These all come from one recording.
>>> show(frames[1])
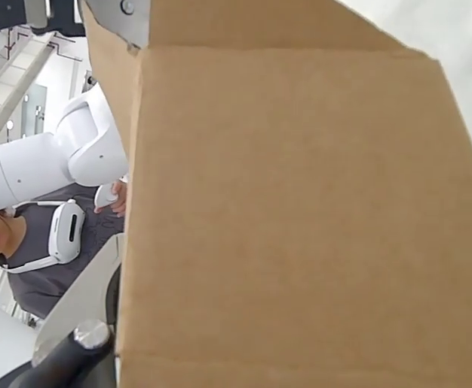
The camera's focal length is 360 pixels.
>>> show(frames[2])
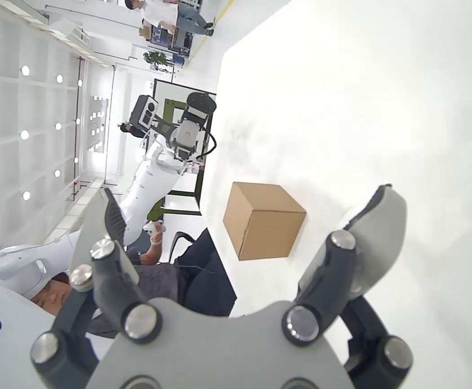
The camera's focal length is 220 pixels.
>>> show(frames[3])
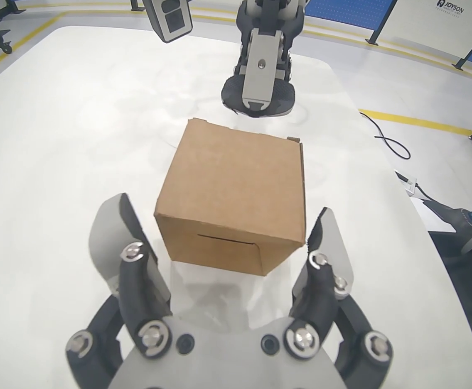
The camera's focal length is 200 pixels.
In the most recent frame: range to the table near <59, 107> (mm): 245
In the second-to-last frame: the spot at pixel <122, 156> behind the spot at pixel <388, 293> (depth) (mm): 5881
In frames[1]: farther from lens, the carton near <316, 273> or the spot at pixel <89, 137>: spot at pixel <89, 137>
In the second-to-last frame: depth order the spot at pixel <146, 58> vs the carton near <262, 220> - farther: spot at pixel <146, 58>
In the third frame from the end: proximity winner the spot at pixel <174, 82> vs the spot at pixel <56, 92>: spot at pixel <174, 82>
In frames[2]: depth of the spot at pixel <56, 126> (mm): 5451
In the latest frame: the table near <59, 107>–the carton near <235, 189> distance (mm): 290
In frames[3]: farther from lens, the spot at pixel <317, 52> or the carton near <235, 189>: spot at pixel <317, 52>
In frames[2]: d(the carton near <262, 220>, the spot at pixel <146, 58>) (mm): 6775
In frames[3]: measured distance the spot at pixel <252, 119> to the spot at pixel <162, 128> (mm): 125
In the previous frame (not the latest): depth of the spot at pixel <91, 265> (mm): 77
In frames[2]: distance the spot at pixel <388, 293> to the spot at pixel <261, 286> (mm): 246
